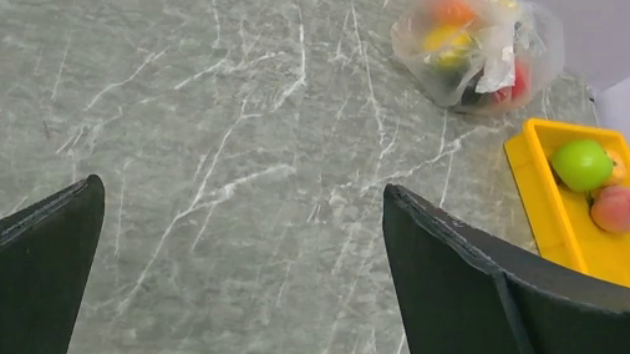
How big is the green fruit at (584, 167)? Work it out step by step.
Physical size ≈ 7.6 cm
Edge pixels: (567, 144), (598, 186)
Size in pixels = √((598 - 567)² + (186 - 144)²) = 52 px
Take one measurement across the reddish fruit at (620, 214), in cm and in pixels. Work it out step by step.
Physical size ≈ 7.1 cm
Edge pixels: (620, 186), (620, 232)
Size in pixels = 232 - 186 = 46 px
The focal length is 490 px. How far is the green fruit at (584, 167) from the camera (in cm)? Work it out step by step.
Depth = focal length × physical size / size in pixels = 490 × 7.6 / 52 = 71.6 cm
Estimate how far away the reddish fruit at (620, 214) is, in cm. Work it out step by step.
Depth = focal length × physical size / size in pixels = 490 × 7.1 / 46 = 75.6 cm
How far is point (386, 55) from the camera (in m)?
0.738
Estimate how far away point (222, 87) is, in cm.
58.3
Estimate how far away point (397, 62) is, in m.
0.741
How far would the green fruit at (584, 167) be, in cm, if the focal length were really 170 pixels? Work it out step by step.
Depth = focal length × physical size / size in pixels = 170 × 7.6 / 52 = 24.8 cm
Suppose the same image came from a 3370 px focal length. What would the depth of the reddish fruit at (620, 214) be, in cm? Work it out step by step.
Depth = focal length × physical size / size in pixels = 3370 × 7.1 / 46 = 520.2 cm
